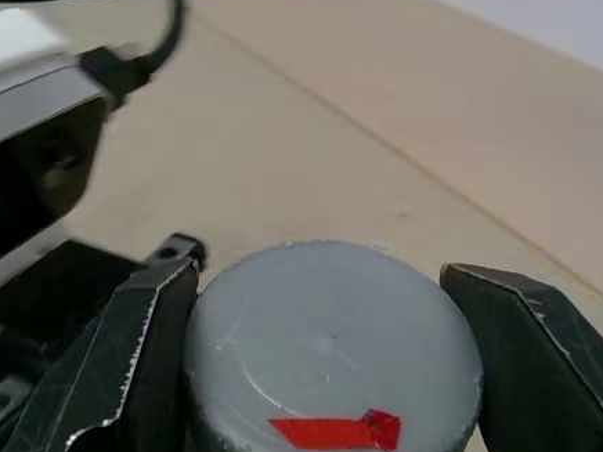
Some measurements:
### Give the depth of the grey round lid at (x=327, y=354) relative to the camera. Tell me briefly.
I'd say 81 millimetres.

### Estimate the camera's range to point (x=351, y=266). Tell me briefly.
96 millimetres from the camera.

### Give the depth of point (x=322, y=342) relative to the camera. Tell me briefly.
83 millimetres from the camera.

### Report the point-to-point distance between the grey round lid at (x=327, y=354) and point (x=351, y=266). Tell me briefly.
About 20 millimetres.

